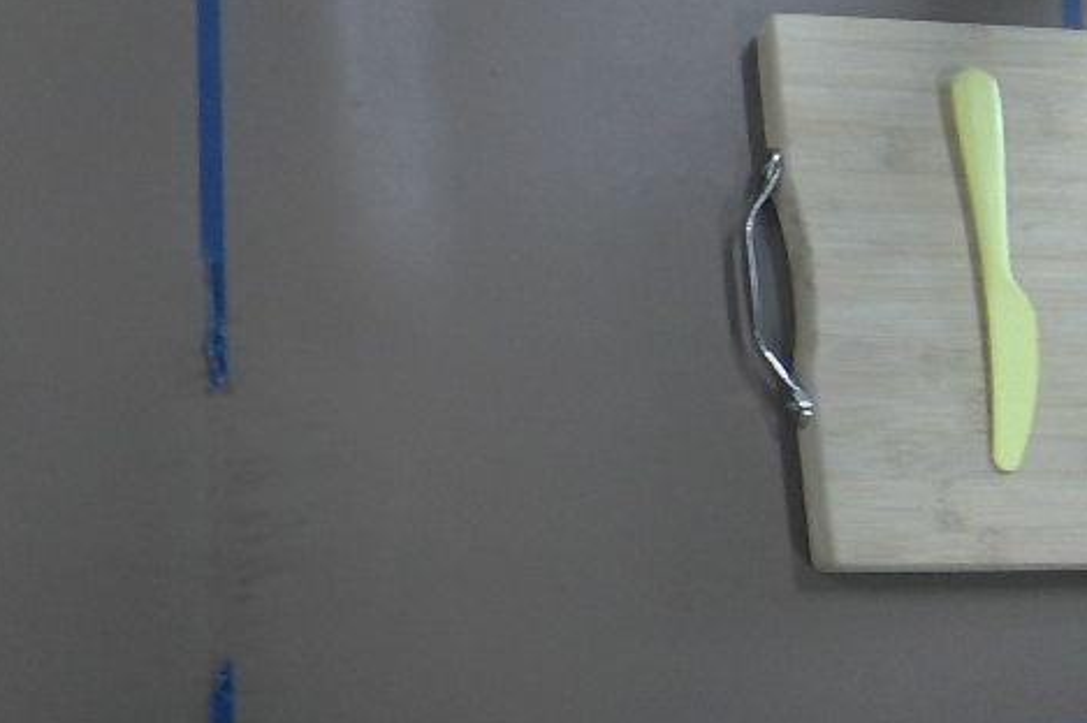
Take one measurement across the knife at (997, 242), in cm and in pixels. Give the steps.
Actual size ~ 17.0 cm
Edges: (978, 71), (1022, 456)
Size in pixels = sqrt((1022 - 978)**2 + (456 - 71)**2) = 388 px
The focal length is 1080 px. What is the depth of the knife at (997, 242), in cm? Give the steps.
Distance from the camera = focal length * actual size / size in pixels = 1080 * 17.0 / 388 = 47.3 cm
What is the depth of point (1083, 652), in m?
0.439
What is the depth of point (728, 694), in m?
0.421
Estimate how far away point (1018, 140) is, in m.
0.468
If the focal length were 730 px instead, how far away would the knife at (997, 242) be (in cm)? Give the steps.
Distance from the camera = focal length * actual size / size in pixels = 730 * 17.0 / 388 = 32.0 cm
